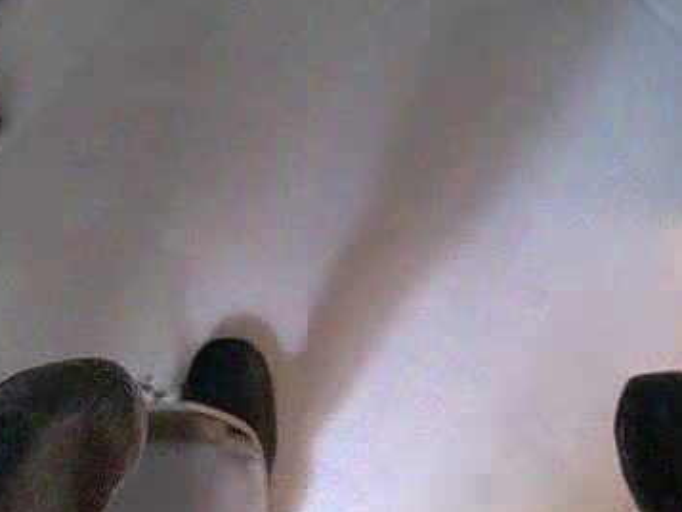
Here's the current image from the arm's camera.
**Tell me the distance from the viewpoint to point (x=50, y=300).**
roughly 60.5 cm

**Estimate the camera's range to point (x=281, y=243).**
roughly 61.7 cm

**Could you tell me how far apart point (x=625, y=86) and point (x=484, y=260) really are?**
roughly 17.9 cm

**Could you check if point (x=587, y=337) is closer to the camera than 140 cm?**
yes

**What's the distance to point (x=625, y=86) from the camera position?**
roughly 63.7 cm

